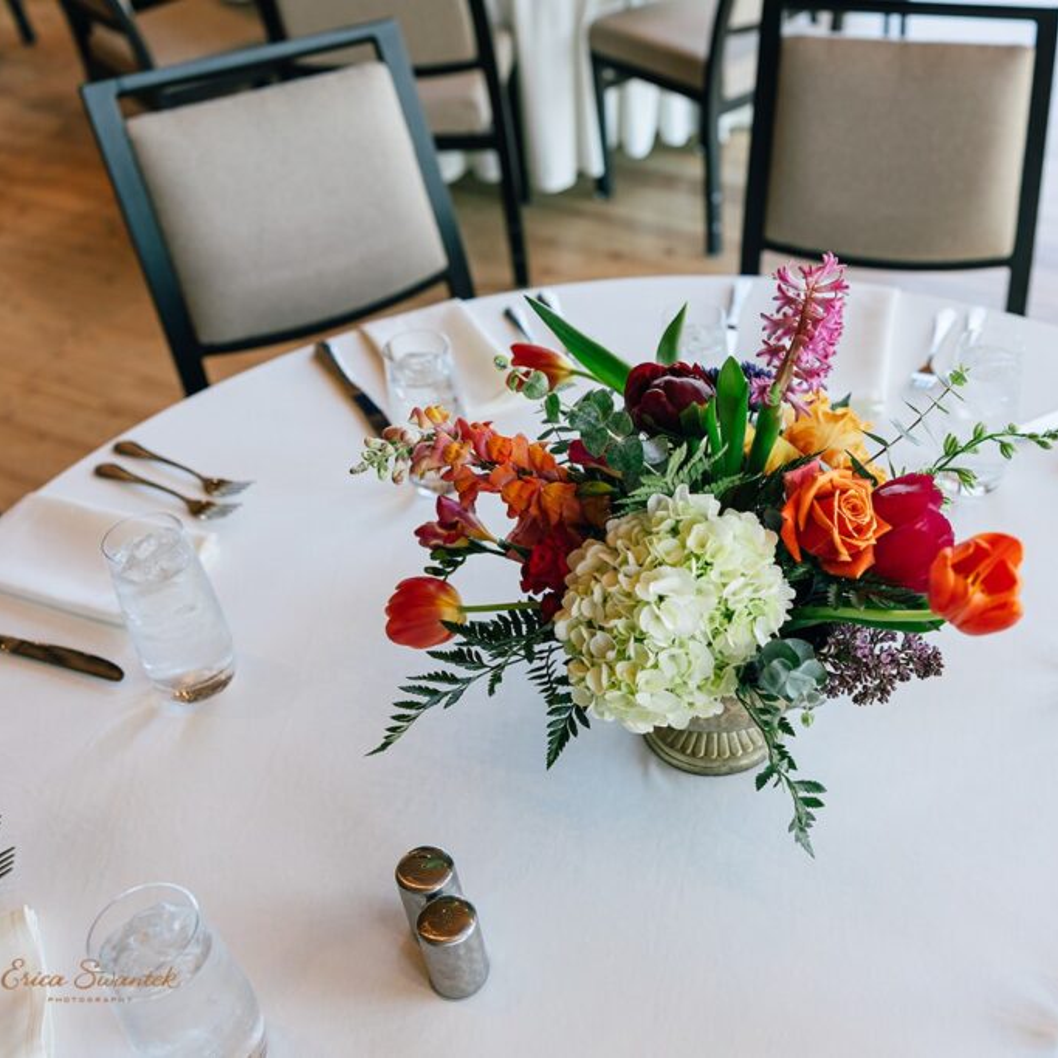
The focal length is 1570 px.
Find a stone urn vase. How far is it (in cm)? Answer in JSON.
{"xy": [711, 742], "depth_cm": 107.5}
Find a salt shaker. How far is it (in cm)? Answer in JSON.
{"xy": [451, 947], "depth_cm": 94.0}
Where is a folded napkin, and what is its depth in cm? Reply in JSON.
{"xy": [51, 555], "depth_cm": 125.1}
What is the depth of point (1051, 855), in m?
1.042
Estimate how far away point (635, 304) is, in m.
1.537
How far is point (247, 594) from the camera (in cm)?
123.6
